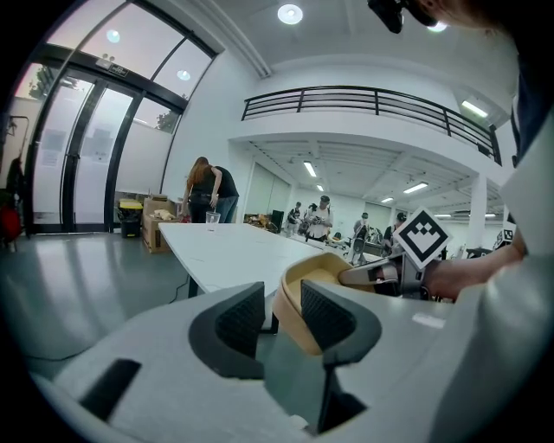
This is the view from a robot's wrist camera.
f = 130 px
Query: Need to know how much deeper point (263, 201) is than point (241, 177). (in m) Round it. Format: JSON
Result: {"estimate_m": 1.6}
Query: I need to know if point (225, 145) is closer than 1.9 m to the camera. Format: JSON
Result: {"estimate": false}
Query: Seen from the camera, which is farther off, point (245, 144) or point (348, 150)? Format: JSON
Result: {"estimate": "point (245, 144)"}
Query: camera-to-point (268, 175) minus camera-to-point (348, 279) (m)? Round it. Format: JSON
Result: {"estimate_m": 5.1}
